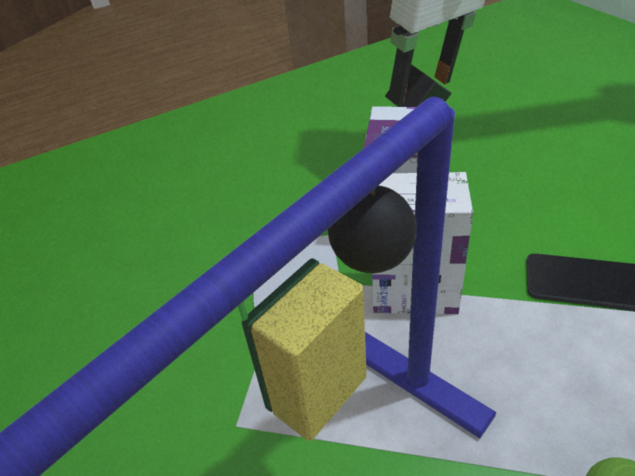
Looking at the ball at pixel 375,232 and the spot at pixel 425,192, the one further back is the spot at pixel 425,192.
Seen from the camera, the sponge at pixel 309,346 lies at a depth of 27.0 cm.
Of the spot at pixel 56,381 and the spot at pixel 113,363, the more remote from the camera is the spot at pixel 56,381.
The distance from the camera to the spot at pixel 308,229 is 27.6 cm.
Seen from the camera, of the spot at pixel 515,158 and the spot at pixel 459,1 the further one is the spot at pixel 515,158.
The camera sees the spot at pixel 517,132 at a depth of 89.6 cm.
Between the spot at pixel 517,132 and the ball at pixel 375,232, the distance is 66.5 cm.
